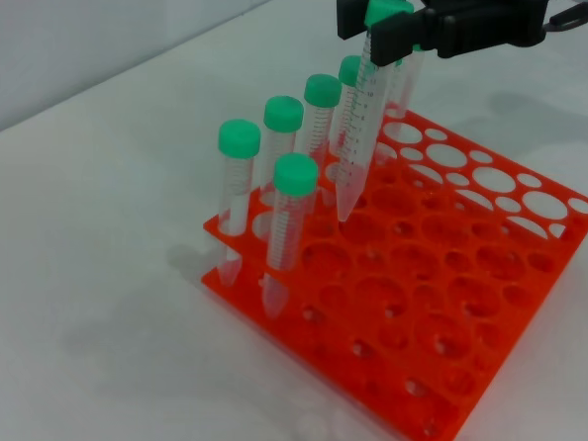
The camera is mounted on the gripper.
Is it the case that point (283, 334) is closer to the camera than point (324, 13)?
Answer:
Yes
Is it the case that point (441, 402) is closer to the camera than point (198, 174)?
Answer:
Yes
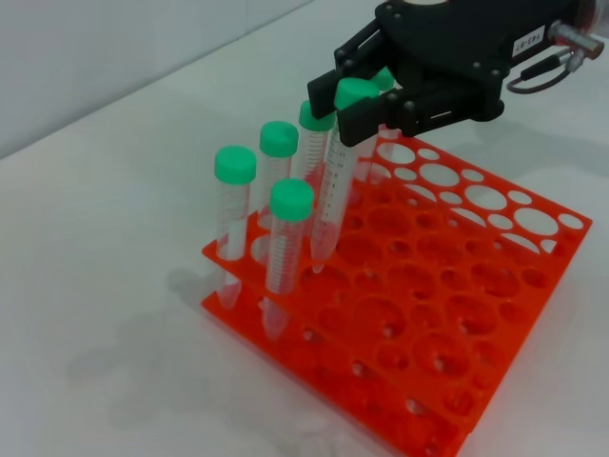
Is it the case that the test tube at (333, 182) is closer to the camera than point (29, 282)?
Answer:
Yes
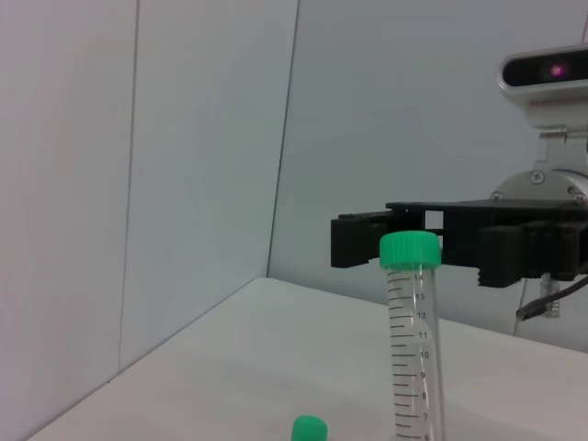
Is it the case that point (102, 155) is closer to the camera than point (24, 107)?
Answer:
No
